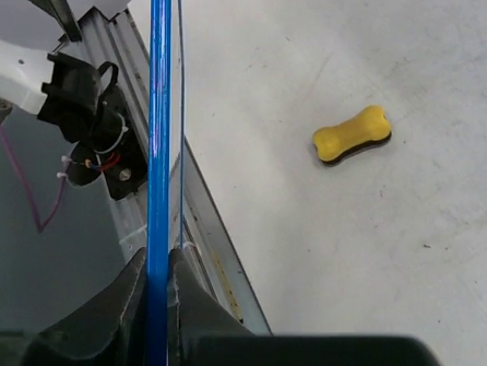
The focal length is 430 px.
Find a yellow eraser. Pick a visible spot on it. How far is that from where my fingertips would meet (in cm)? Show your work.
Where the fingertips would meet: pixel (162, 255), depth ~ 14.9 cm
Yellow eraser: pixel (353, 136), depth ~ 42.2 cm
Ahead = object depth - fingertip depth = 42.2 - 14.9 = 27.3 cm
Right of the fingertips ~ 17.7 cm
Down from the fingertips ~ -8.7 cm
Straight-line distance = sqrt(ahead**2 + right**2 + down**2) = sqrt(27.3**2 + 17.7**2 + (-8.7)**2) = 33.7 cm
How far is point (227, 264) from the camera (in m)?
0.475
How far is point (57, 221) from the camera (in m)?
0.654
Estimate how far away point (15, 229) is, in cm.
70.2
